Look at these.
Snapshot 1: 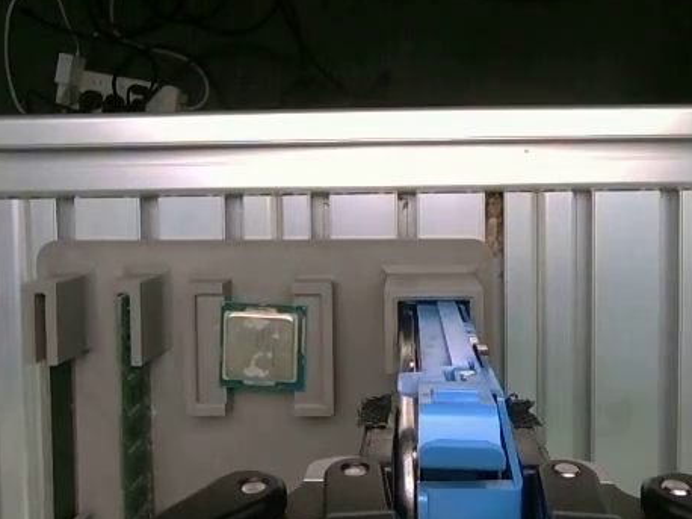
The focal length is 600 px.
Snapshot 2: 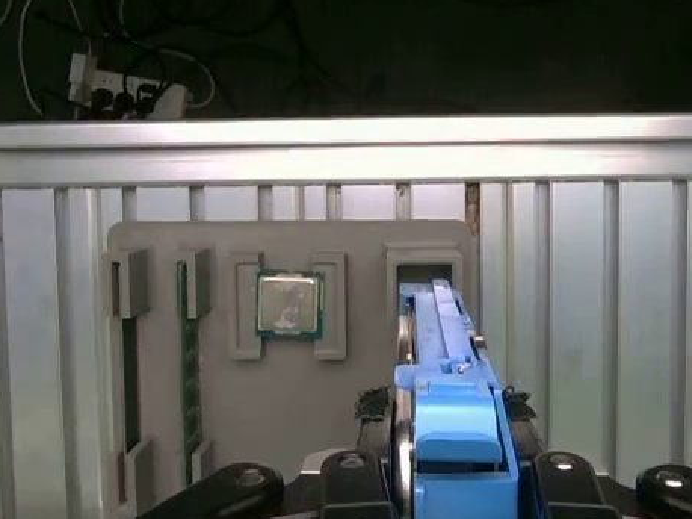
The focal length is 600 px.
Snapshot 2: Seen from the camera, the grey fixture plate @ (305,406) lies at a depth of 13 in.
